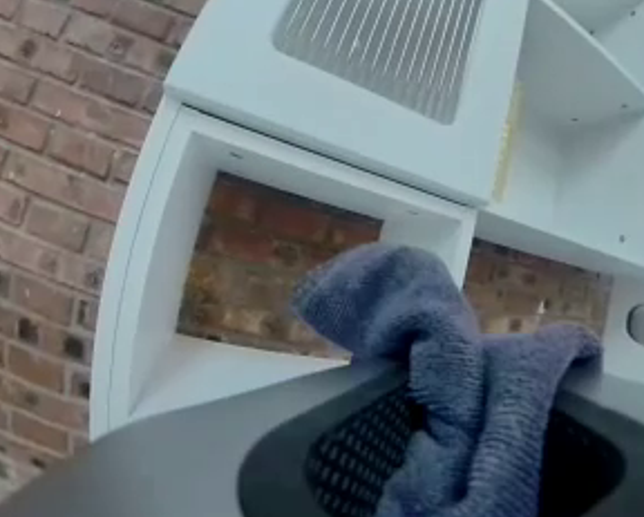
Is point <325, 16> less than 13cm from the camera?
no
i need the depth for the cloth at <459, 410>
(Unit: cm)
I'd estimate 8.5cm.
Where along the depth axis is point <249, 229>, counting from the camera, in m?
Looks like 0.574m.
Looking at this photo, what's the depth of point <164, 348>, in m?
About 0.434m from the camera.
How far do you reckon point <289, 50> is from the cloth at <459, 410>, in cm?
Somewhere around 27.9cm.
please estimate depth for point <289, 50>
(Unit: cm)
About 25.6cm from the camera.
